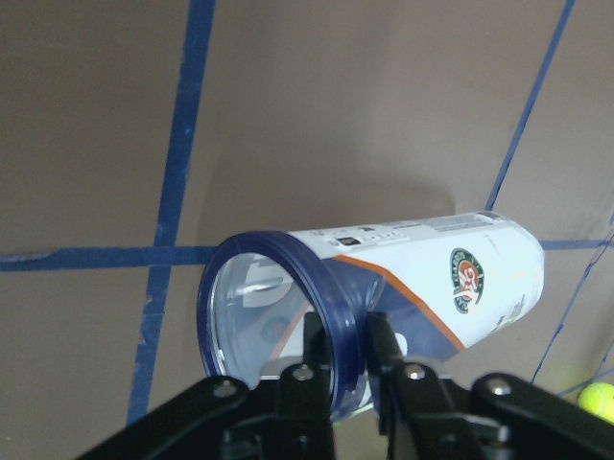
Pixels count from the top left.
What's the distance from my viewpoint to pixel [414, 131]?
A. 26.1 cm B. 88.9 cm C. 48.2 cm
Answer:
A
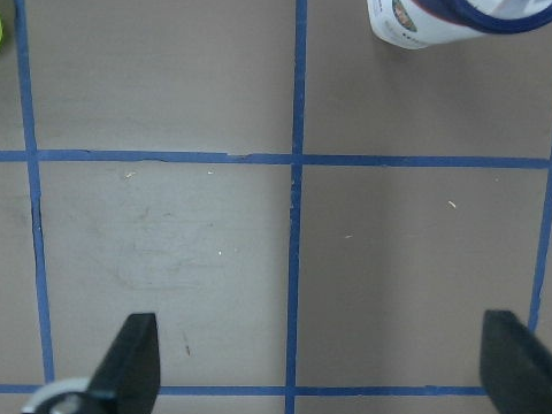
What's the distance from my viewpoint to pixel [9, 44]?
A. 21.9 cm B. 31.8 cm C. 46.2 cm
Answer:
C
